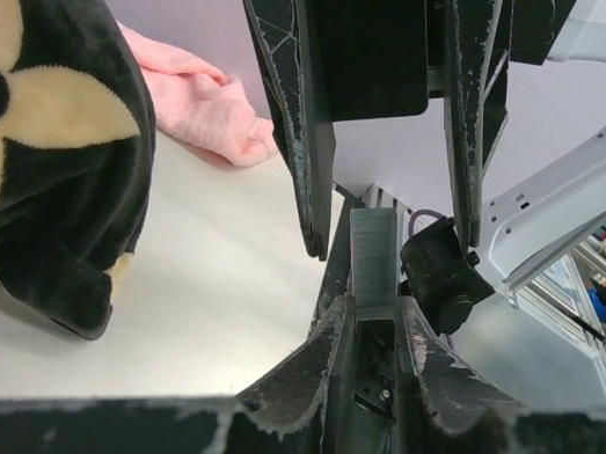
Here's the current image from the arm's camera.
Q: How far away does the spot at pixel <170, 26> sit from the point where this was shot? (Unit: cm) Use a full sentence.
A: The camera sees the spot at pixel <170, 26> at a depth of 71.9 cm.
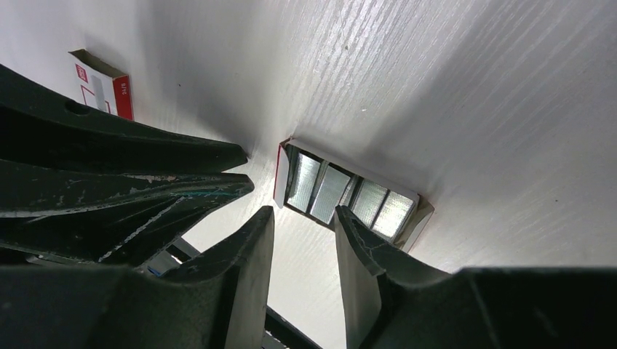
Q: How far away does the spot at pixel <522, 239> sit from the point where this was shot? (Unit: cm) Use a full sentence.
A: The camera sees the spot at pixel <522, 239> at a depth of 12.8 cm.
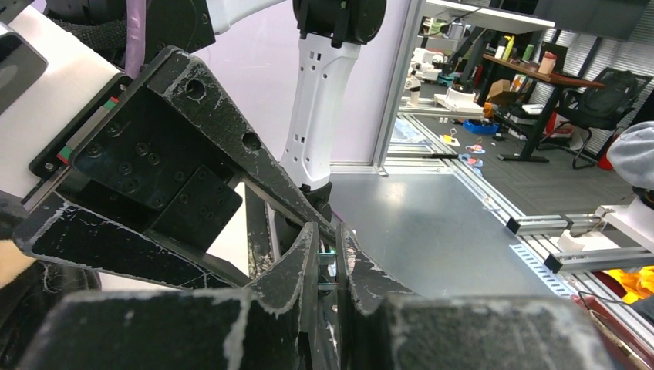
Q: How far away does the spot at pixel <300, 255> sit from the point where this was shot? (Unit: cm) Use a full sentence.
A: The camera sees the spot at pixel <300, 255> at a depth of 10.0 cm.
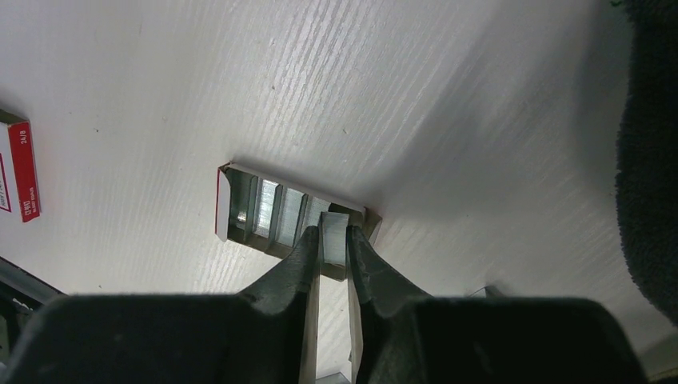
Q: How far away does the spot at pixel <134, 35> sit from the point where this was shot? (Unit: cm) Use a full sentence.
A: The camera sees the spot at pixel <134, 35> at a depth of 14.7 cm.
